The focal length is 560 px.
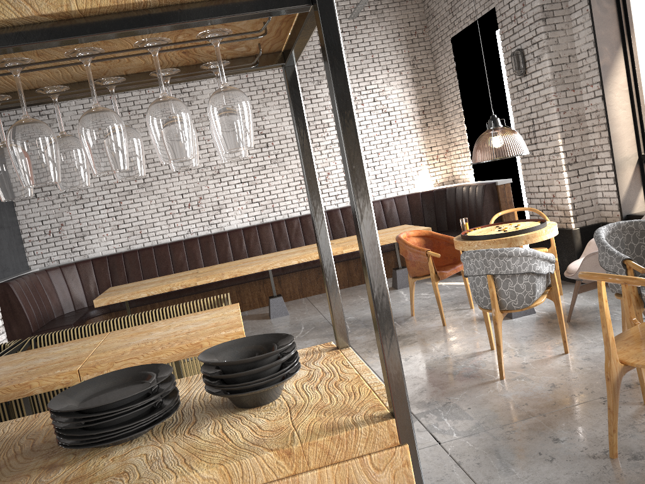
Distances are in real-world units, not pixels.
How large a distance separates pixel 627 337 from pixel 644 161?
3.27 metres

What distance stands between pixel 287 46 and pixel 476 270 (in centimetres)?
276

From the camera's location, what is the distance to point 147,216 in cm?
855

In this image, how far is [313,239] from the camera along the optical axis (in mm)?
8490

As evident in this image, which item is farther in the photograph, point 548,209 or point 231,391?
point 548,209

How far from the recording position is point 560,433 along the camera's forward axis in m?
3.01

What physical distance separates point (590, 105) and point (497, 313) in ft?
10.1

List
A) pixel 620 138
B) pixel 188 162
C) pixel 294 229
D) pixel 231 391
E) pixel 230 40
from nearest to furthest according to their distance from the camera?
pixel 230 40 → pixel 231 391 → pixel 188 162 → pixel 620 138 → pixel 294 229

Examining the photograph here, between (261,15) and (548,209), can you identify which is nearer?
(261,15)

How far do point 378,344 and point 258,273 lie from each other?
22.2 feet

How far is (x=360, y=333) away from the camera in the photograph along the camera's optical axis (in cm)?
566

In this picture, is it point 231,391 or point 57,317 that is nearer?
point 231,391

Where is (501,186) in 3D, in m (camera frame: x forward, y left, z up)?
(7.49, -2.40, 0.59)

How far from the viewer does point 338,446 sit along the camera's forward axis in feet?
3.88

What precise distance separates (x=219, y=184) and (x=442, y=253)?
13.7 ft

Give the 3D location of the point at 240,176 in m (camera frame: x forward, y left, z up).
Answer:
(8.78, 1.28, 0.85)

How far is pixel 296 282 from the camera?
802cm

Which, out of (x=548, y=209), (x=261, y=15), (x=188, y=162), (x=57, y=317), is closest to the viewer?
(x=261, y=15)

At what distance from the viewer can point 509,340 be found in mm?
4612

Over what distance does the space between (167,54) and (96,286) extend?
7.16m

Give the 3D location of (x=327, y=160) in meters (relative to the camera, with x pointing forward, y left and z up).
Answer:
(9.02, -0.08, 1.13)

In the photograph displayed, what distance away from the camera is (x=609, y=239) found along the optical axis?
3.89 m

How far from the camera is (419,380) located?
4.13 m
